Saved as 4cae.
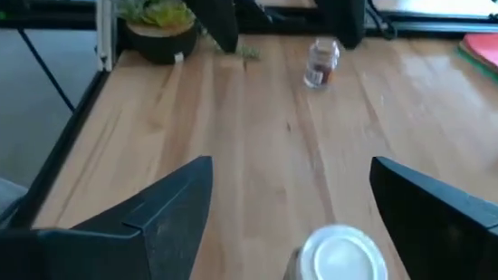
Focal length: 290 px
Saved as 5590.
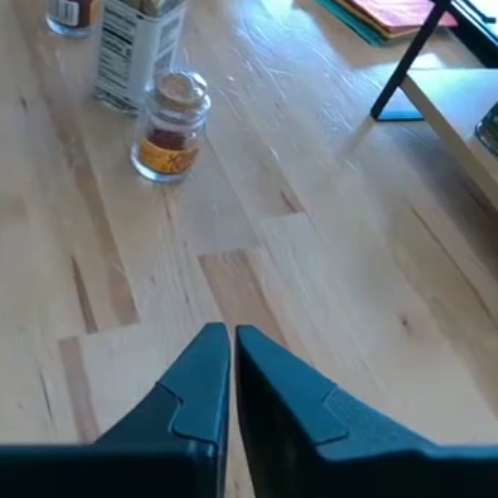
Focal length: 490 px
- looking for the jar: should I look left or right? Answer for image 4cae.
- Right
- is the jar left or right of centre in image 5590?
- Left
